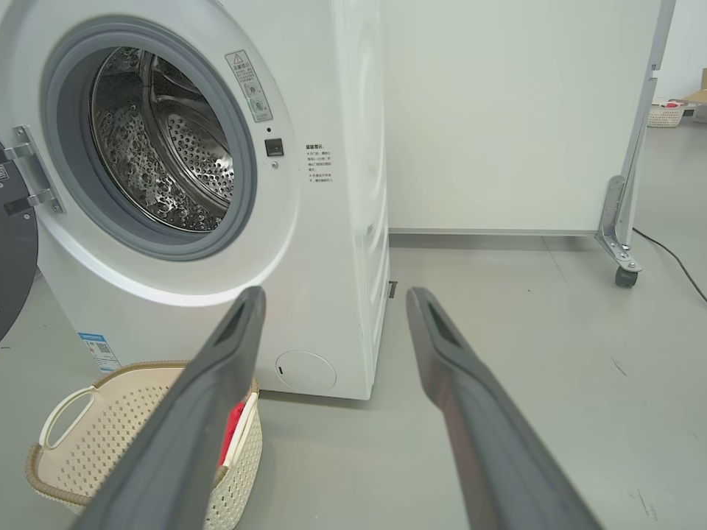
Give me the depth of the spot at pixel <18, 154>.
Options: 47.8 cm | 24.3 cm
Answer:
47.8 cm
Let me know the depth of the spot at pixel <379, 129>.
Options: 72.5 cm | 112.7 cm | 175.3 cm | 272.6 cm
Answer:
72.5 cm
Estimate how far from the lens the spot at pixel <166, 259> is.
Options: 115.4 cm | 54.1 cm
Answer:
54.1 cm
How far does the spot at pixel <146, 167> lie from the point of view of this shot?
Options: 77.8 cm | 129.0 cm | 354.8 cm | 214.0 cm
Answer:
77.8 cm
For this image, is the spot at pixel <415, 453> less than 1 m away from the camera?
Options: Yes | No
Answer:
Yes
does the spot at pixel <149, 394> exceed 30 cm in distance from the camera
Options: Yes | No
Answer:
Yes
